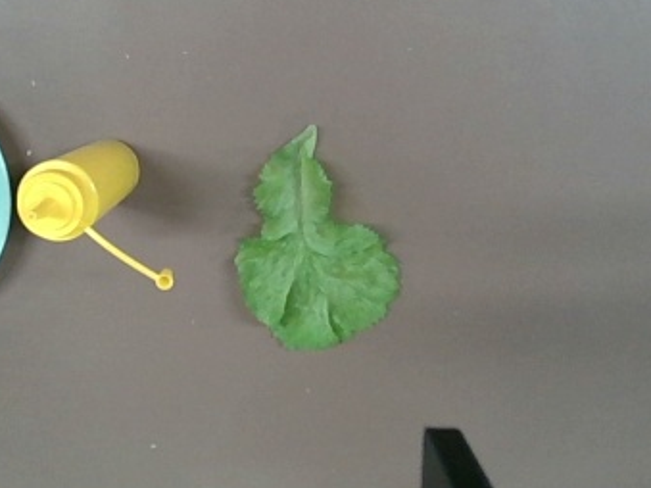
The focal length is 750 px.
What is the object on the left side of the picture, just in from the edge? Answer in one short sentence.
It is a yellow squeeze bottle with its tethered cap hanging open.
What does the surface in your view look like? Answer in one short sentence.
It is a plain, smooth, grey-brown surface with a few tiny pale specks.
What distance is the surface at column 484, row 129 from the camera at?
55.8 centimeters.
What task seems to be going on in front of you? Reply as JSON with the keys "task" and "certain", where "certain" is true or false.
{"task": "possibly picking up or moving the green leaf", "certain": false}
What distance separates the lettuce @ column 312, row 258 from the camera?
56.4 centimeters.
